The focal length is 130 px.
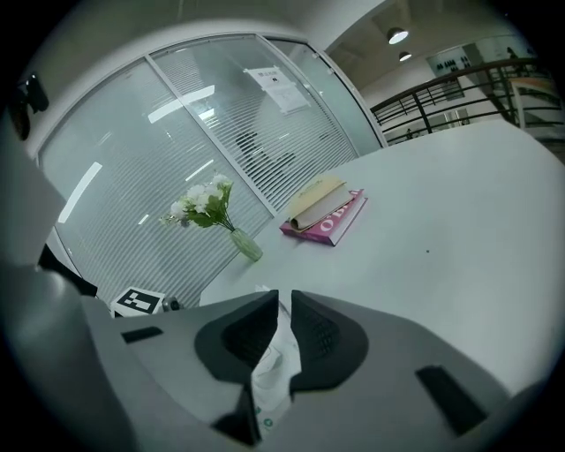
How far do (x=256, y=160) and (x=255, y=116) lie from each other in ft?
1.034

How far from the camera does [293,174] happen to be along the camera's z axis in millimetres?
815

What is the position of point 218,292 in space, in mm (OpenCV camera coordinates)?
(-245, 247, 430)

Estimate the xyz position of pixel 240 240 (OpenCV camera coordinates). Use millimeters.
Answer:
(-140, 48, 406)

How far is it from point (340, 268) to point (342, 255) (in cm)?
2.8

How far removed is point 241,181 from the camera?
26.40 inches

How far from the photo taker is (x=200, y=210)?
29.4 centimetres

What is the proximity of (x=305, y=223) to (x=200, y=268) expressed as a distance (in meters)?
0.590

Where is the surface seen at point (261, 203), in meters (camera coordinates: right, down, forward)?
(-0.130, -0.122, 0.725)

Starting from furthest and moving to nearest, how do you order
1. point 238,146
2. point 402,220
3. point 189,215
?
point 238,146 → point 189,215 → point 402,220

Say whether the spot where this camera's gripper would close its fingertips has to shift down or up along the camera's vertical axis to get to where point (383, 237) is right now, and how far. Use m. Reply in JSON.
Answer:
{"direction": "up", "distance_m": 0.034}

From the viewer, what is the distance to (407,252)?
0.142m

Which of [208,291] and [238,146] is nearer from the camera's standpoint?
[208,291]

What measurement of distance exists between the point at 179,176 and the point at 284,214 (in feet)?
1.842

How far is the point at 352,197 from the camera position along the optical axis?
279 mm

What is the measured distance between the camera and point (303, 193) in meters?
0.420

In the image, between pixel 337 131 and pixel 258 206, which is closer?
pixel 258 206

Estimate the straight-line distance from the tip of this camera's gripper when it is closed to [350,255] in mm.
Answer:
158

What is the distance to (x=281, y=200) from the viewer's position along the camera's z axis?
2.544 feet

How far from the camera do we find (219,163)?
61.4cm

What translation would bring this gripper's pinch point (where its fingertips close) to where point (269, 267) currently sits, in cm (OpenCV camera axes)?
(-3.6, 6.2, 25.0)

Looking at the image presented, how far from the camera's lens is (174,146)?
1.644 feet

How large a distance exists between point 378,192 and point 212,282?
2.445 ft

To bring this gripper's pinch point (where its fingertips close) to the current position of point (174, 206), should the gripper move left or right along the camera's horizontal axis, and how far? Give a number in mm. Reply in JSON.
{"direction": "left", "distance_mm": 272}

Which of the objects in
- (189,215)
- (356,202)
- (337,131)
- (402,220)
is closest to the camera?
(402,220)

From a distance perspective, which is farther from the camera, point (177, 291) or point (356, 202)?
point (177, 291)

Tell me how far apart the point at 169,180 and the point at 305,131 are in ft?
3.013
